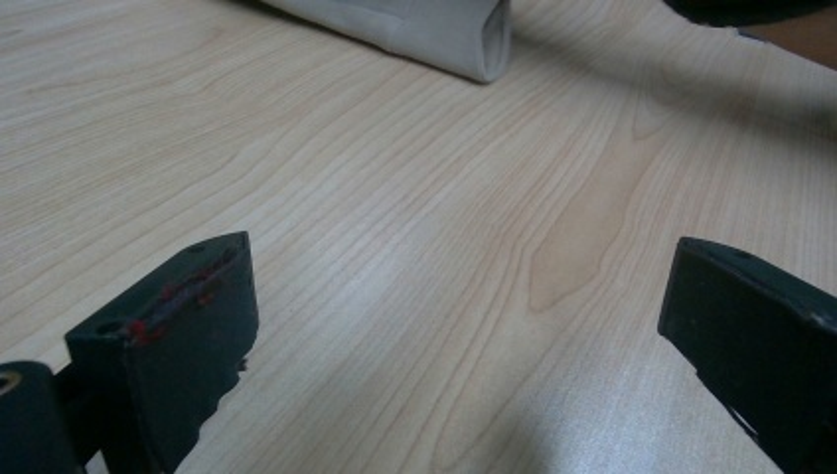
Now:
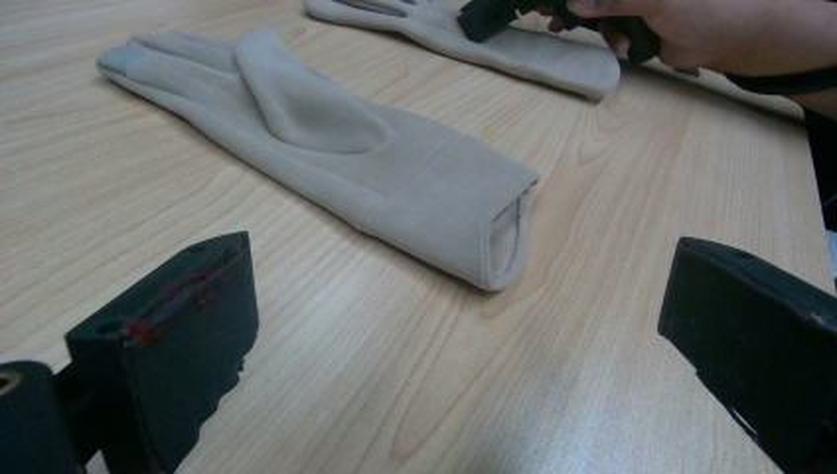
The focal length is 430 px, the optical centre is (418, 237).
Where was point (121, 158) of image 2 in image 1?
[143, 131]
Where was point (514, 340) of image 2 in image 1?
[566, 339]
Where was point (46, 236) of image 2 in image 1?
[66, 213]
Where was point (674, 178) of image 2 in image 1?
[741, 157]
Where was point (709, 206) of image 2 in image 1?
[783, 189]
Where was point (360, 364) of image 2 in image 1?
[397, 361]
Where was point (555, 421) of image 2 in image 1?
[614, 433]
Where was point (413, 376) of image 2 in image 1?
[455, 376]
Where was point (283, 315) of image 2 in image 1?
[313, 304]
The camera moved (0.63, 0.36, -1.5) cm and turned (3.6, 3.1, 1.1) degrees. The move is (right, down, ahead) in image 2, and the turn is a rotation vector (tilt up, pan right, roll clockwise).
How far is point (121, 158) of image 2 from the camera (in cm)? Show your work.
Match in image 1: (143, 131)
Lens distortion: small
Corrected for the turn = (143, 131) rotated by (-3.6, -3.1, -1.1) degrees = (111, 162)
Shift in x = 111 − 121 = -10 px
Pixels from centre = 111 − 418 = -307 px
Depth = (focal length × move right − pixels from centre × move ahead) / shift = (430 × 0.63 − (-307) × (-1.5)) / (-10) = (270.9 − 460.5) / (-10) = -189.6 / (-10) = 19.0 cm
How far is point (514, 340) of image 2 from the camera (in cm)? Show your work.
Match in image 1: (566, 339)
Lens distortion: small
Corrected for the turn = (566, 339) rotated by (-3.6, -3.1, -1.1) degrees = (545, 363)
Shift in x = 545 − 514 = 31 px
Pixels from centre = 545 − 418 = 127 px
Depth = (focal length × move right − pixels from centre × move ahead) / shift = (430 × 0.63 − 127 × (-1.5)) / 31 = (270.9 − (-190.5)) / 31 = 461.4 / 31 = 14.9 cm
